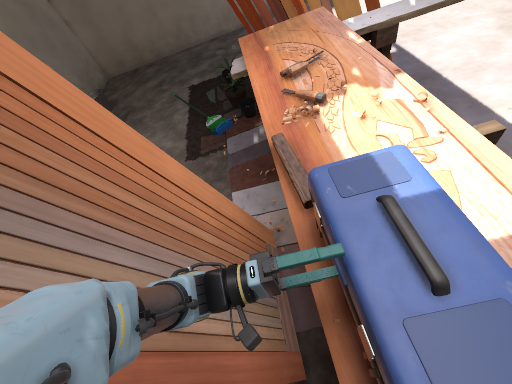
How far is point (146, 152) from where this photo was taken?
2.717ft

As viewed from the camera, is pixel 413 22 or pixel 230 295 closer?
pixel 230 295

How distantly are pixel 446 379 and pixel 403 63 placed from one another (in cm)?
267.2

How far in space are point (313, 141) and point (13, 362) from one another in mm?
797

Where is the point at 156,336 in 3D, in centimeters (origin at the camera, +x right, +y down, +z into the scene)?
(-23.8, 34.5, 56.6)

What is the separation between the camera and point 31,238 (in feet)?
1.47

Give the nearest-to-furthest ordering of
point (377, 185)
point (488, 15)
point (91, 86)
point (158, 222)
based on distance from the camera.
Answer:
point (377, 185) < point (158, 222) < point (488, 15) < point (91, 86)

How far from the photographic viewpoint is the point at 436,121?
715mm

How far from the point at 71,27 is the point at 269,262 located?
5.02m

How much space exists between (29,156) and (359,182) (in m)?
0.69

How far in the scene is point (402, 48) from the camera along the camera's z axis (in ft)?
7.73

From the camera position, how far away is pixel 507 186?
1.796 feet

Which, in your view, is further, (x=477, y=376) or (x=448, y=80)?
(x=448, y=80)

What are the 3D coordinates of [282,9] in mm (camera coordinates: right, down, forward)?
(174, -1200, 1558)

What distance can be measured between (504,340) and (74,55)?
195.00 inches

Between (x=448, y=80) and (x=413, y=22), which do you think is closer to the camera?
(x=448, y=80)

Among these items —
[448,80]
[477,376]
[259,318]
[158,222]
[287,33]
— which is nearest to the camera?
[477,376]

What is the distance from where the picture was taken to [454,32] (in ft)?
7.49

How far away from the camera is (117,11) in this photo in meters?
3.53

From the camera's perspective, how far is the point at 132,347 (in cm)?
18.9

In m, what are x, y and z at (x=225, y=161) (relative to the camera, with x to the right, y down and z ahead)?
(-0.267, -0.267, 2.076)

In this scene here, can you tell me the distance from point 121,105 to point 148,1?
161.7 cm

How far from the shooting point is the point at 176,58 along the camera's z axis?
3.90 m
